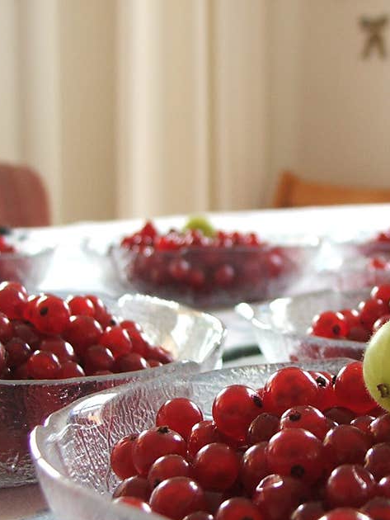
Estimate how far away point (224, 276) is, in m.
0.495
